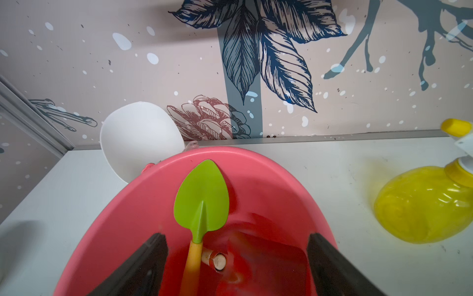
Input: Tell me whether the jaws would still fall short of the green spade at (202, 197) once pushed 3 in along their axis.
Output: Yes.
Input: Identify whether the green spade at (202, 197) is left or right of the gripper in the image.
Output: Left.
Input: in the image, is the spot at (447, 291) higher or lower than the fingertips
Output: Lower.
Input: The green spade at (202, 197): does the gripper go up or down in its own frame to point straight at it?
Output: Down.
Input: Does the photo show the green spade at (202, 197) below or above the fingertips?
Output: Above.
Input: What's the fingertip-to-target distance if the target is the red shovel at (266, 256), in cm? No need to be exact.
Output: 9 cm.
